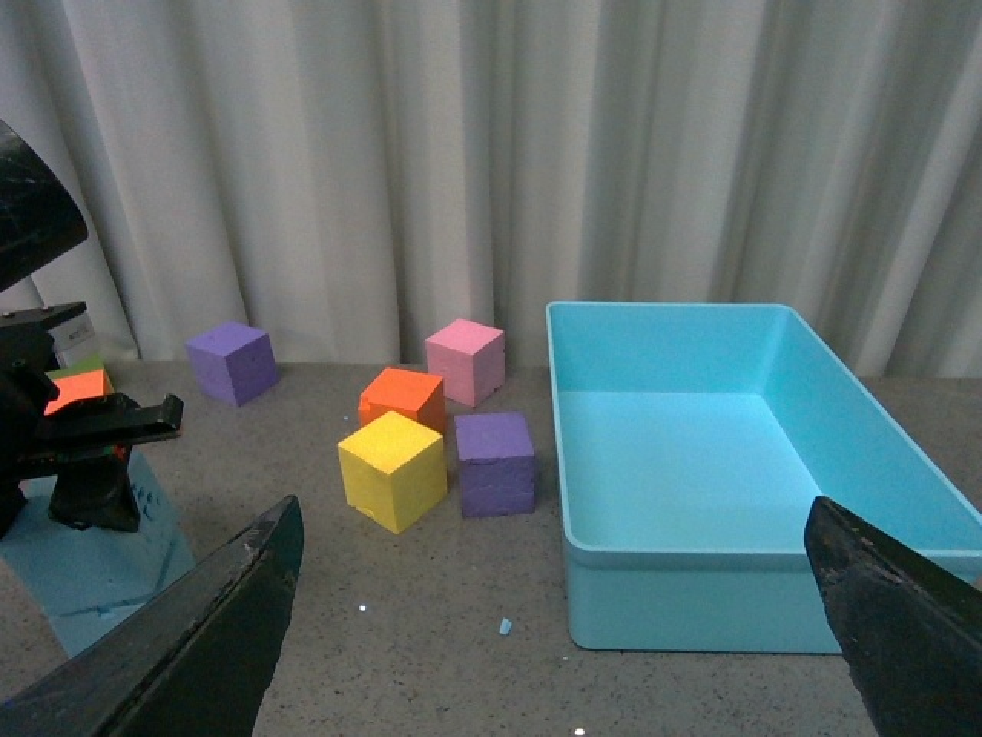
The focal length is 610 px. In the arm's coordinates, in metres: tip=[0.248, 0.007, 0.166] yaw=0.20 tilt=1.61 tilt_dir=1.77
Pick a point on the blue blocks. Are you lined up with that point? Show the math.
Blue blocks: at (108, 561)
Where the gripper would land, going straight down: below the picture
Error right in the picture ≈ -0.219 m
Error up in the picture ≈ 0.162 m
Picture right, in the arm's axes = (cos(yaw), sin(yaw)) = (cos(0.20), sin(0.20)) = (0.980, 0.199)
Picture up, in the arm's axes = (-sin(yaw), cos(yaw)) = (-0.199, 0.980)
Move = error right × picture right + error up × picture up = -0.219 × (0.980, 0.199) + 0.162 × (-0.199, 0.980) = (-0.247, 0.115) m
New position = tip + move = (0.248, 0.007) + (-0.247, 0.115) = (0.001, 0.122) m
Length of the move = √((-0.247)² + 0.115²) = 0.272 m
Lined up (within 0.02 m)? 0.272 ≥ 0.02, so no
